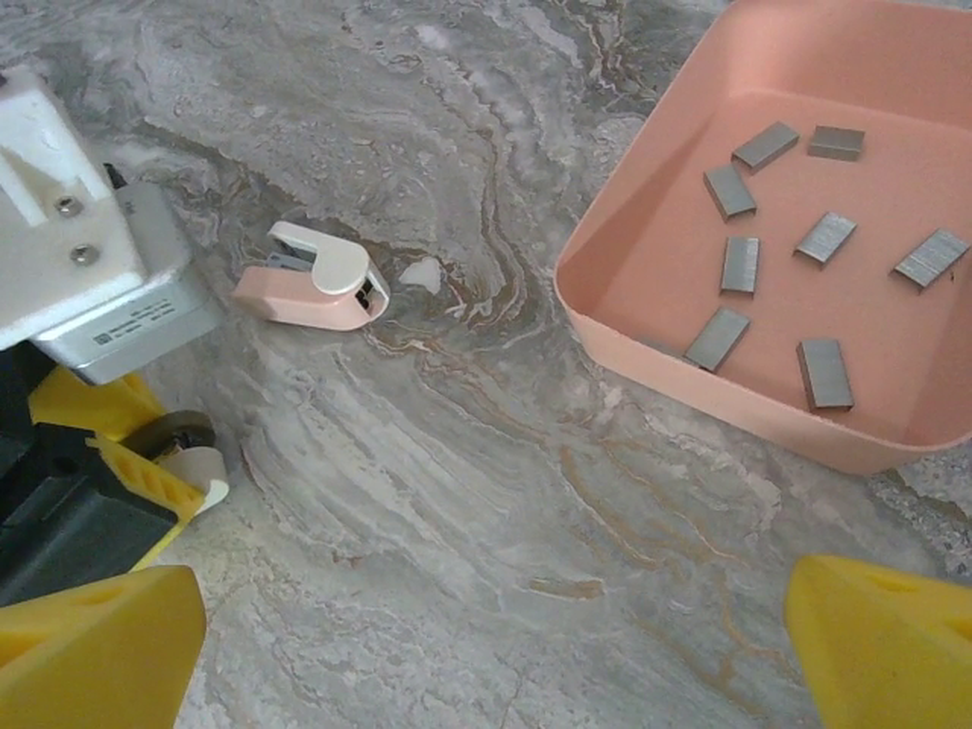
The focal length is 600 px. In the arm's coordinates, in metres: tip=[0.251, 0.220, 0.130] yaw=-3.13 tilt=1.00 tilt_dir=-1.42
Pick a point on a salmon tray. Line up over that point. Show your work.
Salmon tray: at (714, 401)
Where the gripper would land: (570, 653)
Offset right in the image ≈ 0.056 m
Offset up in the image ≈ 0.071 m
Image right, in the arm's axes = (cos(yaw), sin(yaw)) = (cos(-3.13), sin(-3.13)) = (-1.000, -0.012)
Image up, in the arm's axes = (-sin(yaw), cos(yaw)) = (0.012, -1.000)
Move = offset right · image right + offset up · image up = 0.056 · (-1.000, -0.012) + 0.071 · (0.012, -1.000) = (-0.055, -0.072) m
New position = tip + move = (0.251, 0.220) + (-0.055, -0.072) = (0.196, 0.148) m
Distance to move = √((-0.055)² + (-0.072)²) = 0.091 m
Lined up before the move (within 0.02 m)? 0.091 ≥ 0.02, so no
